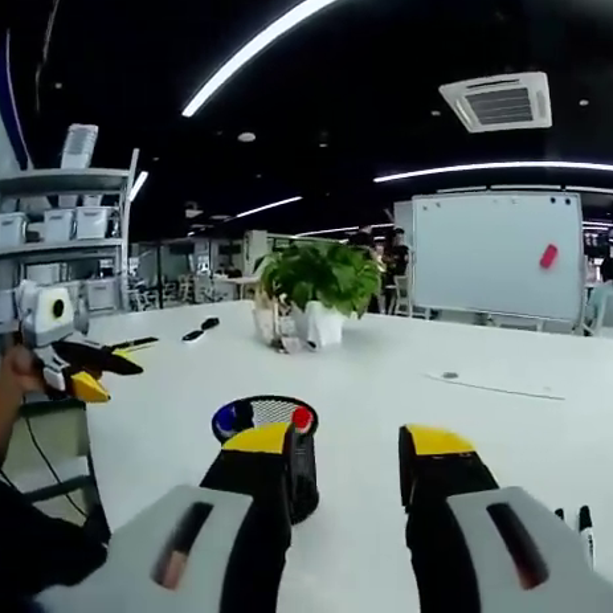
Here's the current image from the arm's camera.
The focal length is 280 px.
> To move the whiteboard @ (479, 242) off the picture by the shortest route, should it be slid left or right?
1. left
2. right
2
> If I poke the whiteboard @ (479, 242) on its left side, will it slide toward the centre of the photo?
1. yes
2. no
2
